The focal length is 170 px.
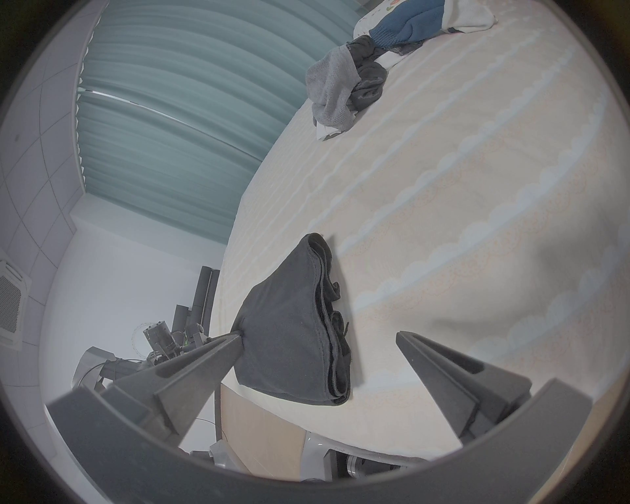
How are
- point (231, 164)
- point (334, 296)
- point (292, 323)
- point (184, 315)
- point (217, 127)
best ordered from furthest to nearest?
point (184, 315) → point (231, 164) → point (217, 127) → point (292, 323) → point (334, 296)

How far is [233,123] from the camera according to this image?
1169 millimetres

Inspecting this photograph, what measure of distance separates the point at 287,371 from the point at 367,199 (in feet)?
0.794

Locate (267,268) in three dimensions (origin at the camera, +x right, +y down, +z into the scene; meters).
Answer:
(-0.113, 0.038, 0.396)

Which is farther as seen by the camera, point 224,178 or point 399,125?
point 224,178

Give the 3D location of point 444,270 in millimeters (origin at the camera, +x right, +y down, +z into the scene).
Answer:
(101, 14, 113)

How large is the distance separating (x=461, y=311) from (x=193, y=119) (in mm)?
1945

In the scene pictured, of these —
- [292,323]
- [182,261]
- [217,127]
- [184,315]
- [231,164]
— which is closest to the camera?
[292,323]

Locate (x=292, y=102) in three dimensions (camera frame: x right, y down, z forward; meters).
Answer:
(-0.179, -1.211, 1.090)

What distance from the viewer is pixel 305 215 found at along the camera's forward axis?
32.2 cm

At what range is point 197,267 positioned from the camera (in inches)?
86.79

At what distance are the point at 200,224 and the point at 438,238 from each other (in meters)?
2.709

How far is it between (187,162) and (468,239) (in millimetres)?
2136

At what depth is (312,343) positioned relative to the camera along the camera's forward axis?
0.174m

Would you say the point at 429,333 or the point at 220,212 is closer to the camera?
the point at 429,333

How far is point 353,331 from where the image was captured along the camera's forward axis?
0.163m

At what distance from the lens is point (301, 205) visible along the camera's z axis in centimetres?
35.4

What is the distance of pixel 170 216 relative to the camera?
76.30 inches

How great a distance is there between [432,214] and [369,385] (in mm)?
165

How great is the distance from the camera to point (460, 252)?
0.347ft

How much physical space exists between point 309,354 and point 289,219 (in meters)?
0.284

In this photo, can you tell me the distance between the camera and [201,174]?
1.532 meters

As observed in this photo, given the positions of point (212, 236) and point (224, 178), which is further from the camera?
point (212, 236)
